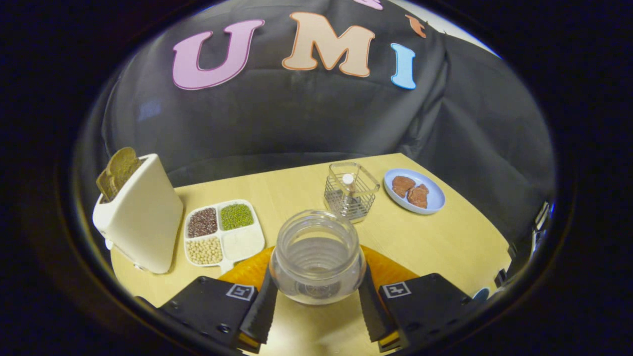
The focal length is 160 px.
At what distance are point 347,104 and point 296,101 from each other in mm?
190

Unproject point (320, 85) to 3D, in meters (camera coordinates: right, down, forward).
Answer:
(0.011, -0.341, 0.448)

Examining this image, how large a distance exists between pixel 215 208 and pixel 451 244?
0.548 metres

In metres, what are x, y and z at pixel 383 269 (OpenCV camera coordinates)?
(0.046, 0.073, 0.090)

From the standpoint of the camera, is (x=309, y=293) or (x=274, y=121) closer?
(x=309, y=293)

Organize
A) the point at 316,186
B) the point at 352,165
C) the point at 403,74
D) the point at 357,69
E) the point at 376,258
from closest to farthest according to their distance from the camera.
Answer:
1. the point at 376,258
2. the point at 352,165
3. the point at 316,186
4. the point at 357,69
5. the point at 403,74

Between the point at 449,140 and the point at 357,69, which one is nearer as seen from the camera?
the point at 357,69

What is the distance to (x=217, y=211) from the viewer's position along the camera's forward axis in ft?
0.874

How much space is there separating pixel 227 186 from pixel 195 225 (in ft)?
0.441

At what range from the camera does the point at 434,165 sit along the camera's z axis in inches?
35.40

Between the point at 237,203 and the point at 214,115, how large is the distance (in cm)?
30.6

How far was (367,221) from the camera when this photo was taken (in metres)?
0.315

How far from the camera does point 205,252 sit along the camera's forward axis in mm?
192

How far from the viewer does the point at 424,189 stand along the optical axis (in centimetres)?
41.9

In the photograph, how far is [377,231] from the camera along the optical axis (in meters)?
0.295

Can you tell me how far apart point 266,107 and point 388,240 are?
0.501m

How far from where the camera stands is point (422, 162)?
3.121ft

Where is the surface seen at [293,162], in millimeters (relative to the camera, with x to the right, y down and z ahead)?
(-81, -65, 575)

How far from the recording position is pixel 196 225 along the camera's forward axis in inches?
9.09

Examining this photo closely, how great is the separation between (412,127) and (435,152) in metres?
0.313

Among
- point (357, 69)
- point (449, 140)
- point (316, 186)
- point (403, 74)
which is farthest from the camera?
point (449, 140)

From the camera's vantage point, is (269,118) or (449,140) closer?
(269,118)

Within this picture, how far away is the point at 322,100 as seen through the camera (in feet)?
1.584
